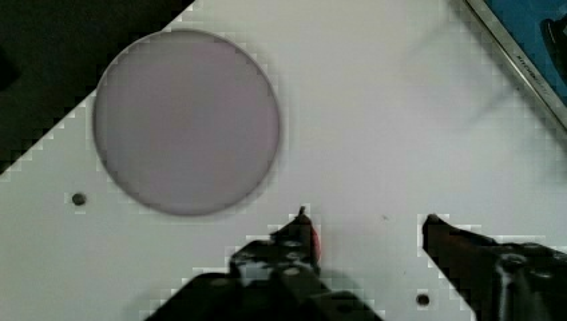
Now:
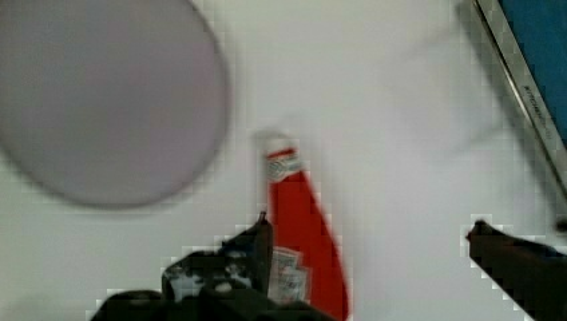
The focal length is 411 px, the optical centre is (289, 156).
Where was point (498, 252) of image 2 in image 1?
on the gripper
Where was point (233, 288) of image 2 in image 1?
on the gripper
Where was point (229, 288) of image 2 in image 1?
on the gripper
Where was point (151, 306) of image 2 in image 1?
on the gripper
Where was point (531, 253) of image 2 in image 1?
on the gripper
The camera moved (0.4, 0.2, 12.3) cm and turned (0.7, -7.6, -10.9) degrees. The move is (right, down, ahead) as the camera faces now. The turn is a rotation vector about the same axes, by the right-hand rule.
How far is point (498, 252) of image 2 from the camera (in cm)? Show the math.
Match in image 1: it moves with the camera, so can't triangulate
Estimated depth: about 15.0 cm
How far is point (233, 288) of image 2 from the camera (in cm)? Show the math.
Match in image 1: it moves with the camera, so can't triangulate
Estimated depth: about 10.1 cm
